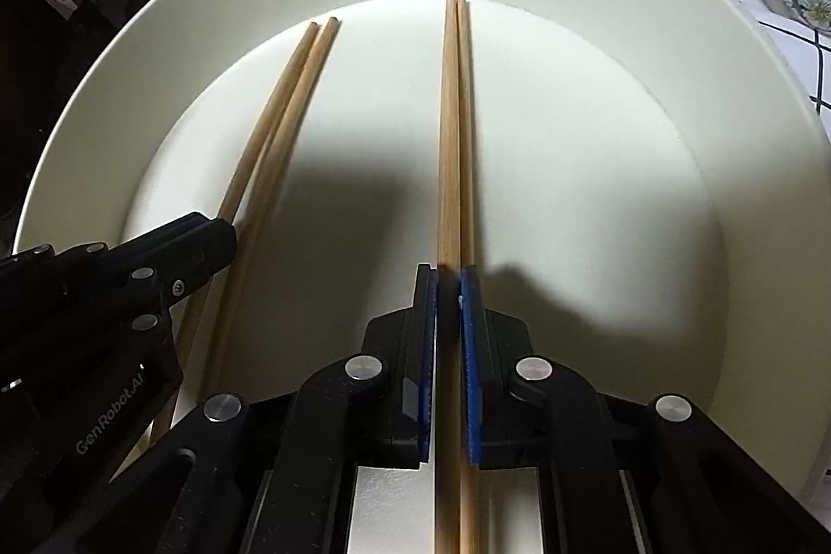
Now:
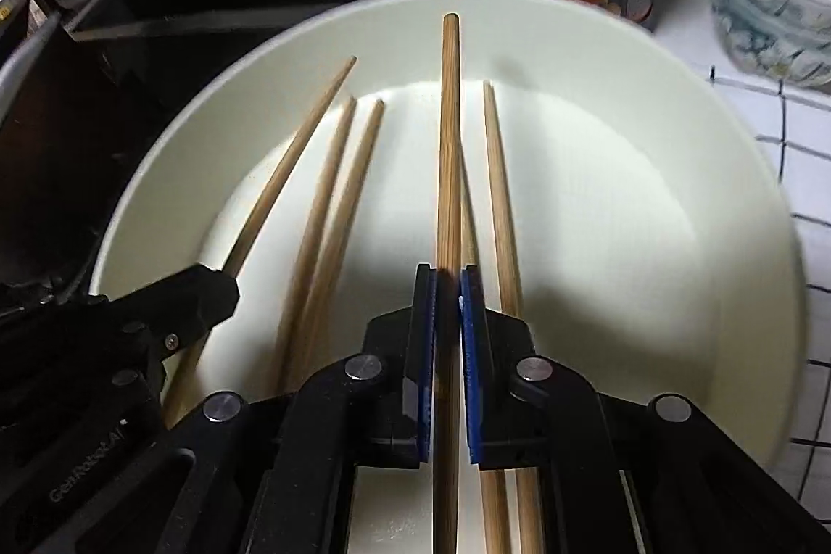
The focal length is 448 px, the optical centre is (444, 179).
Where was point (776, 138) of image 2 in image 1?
[813, 96]
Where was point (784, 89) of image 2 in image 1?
[820, 39]
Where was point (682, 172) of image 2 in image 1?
[700, 125]
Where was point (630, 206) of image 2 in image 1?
[630, 162]
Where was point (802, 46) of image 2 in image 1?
out of view
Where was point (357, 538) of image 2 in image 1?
hidden
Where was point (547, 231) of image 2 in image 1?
[521, 187]
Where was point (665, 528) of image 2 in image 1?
on the gripper
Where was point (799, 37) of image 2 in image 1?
out of view
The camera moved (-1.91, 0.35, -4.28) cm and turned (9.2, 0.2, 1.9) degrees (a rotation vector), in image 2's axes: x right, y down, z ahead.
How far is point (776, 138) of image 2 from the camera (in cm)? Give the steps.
Match in image 1: (813, 96)
Lens distortion: too large to triangulate
Depth ~ 20.1 cm
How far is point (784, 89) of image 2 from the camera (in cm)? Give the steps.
Match in image 1: (820, 39)
Lens distortion: too large to triangulate
Depth ~ 21.2 cm
